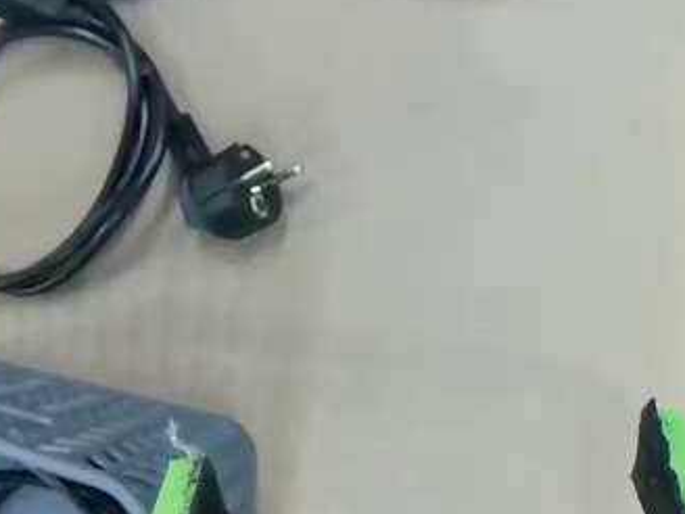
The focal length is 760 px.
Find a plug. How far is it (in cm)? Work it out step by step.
Location: (228, 189)
Edges: (214, 234), (249, 147)
Size in pixels = sqrt((249 - 214)**2 + (234 - 147)**2) = 94 px
Real size ~ 3.9 cm
Distance = focal length * real size / size in pixels = 760 * 3.9 / 94 = 31.5 cm
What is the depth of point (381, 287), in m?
0.33
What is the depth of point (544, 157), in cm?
31.8
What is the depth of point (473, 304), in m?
0.32
